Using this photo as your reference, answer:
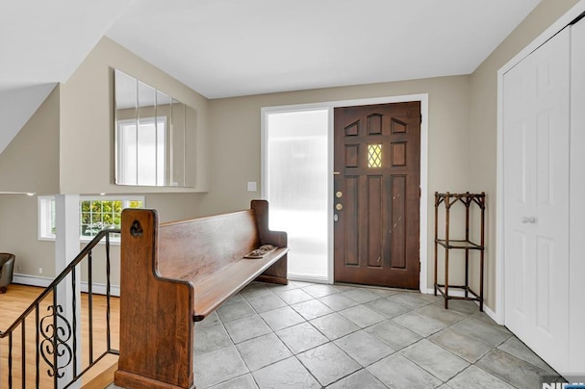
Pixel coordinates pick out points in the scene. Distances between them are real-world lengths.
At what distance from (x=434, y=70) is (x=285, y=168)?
77.4 inches

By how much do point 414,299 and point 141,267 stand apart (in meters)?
2.58

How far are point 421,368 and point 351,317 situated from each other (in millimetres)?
777

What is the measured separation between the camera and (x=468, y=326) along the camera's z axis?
7.53ft

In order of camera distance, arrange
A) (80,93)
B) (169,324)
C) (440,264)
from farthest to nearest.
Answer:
(440,264) > (80,93) > (169,324)

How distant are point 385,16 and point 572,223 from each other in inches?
71.3

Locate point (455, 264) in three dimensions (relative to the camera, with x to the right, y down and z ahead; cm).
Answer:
(177, 76, 301)

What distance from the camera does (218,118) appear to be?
3.84 metres

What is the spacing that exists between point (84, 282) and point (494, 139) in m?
6.25

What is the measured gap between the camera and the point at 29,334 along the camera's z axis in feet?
12.1

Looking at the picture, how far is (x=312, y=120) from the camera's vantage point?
3.51m

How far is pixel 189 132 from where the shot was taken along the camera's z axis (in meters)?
3.49

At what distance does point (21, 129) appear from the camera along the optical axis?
2111mm

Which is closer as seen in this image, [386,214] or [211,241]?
[211,241]

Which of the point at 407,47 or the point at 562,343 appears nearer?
the point at 562,343

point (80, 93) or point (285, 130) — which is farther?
point (285, 130)

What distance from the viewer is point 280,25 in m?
2.17

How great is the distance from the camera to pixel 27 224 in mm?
5558

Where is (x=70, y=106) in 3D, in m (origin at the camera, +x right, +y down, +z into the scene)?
(-1.65, -0.65, 2.07)

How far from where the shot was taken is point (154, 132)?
2.90 m

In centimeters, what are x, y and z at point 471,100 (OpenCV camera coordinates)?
(191, -100, 296)

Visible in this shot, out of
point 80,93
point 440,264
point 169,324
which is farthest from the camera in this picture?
point 440,264

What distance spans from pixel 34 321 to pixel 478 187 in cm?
605
